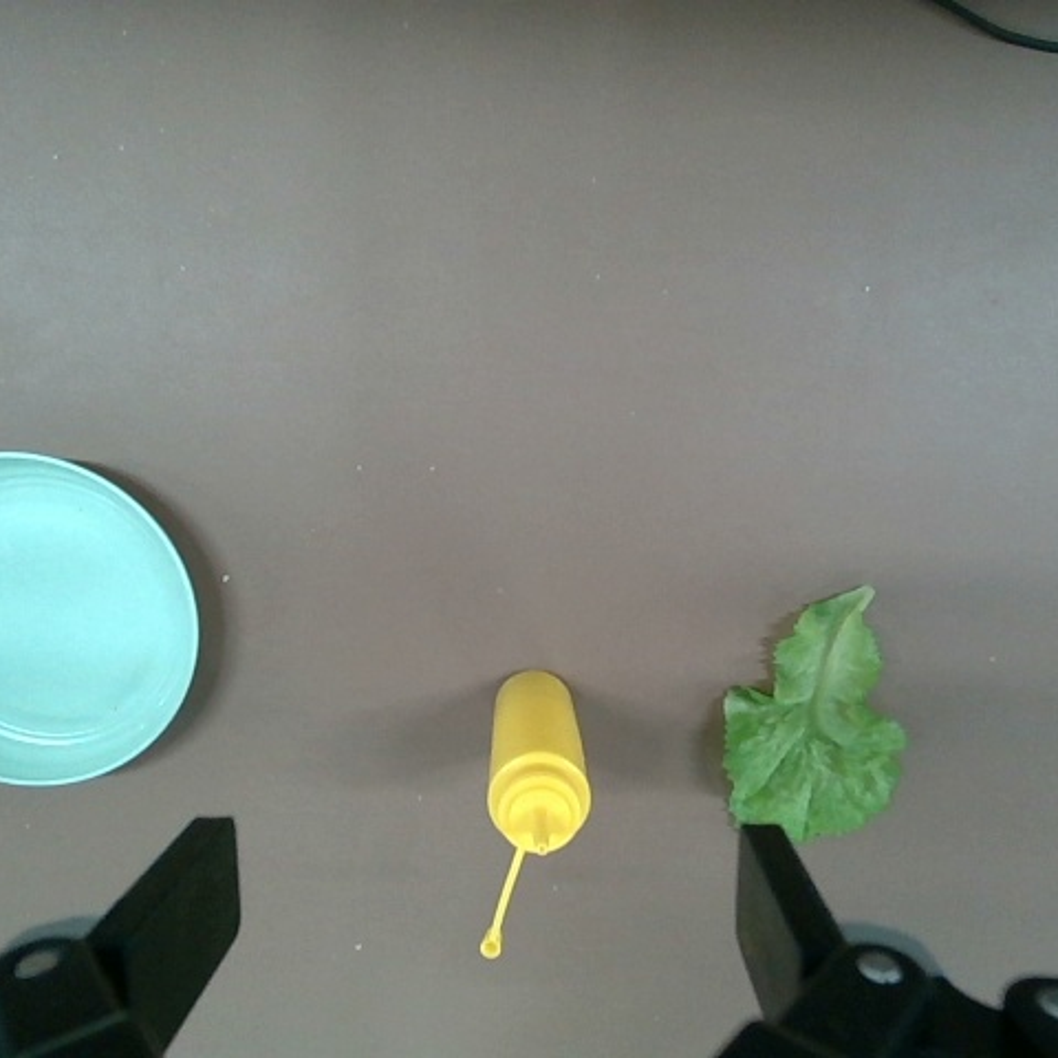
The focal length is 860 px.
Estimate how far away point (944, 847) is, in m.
0.558
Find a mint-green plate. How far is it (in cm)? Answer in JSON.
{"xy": [23, 618], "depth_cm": 50.8}
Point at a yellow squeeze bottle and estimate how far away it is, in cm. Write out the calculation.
Location: (538, 761)
Edge pixels: (489, 813), (588, 817)
Apparent size = sqrt((588 - 489)^2 + (817 - 813)^2) = 99 px
Physical size ≈ 4.6 cm
Depth = focal length * physical size / apparent size = 860 * 4.6 / 99 = 40.0 cm
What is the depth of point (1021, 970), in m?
0.575
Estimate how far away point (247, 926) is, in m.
0.549
